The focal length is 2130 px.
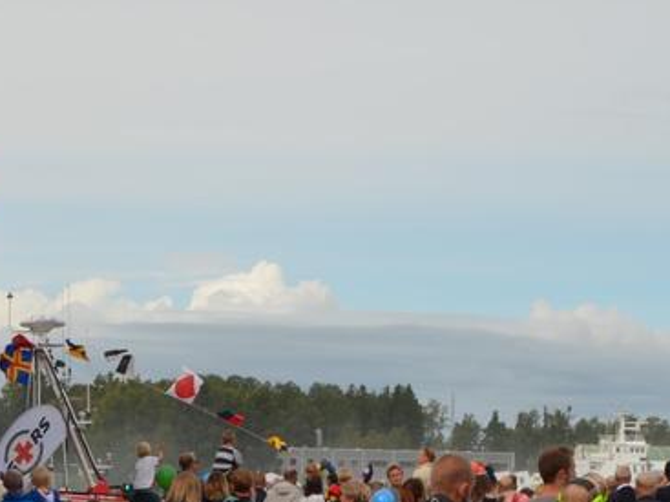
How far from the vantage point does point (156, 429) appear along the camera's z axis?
197 ft

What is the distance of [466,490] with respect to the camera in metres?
10.3

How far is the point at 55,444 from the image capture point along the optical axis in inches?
1052

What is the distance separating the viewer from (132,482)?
33.4 metres

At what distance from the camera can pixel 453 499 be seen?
10.3 metres

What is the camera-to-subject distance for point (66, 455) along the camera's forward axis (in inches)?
1370

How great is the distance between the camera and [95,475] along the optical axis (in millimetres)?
32402
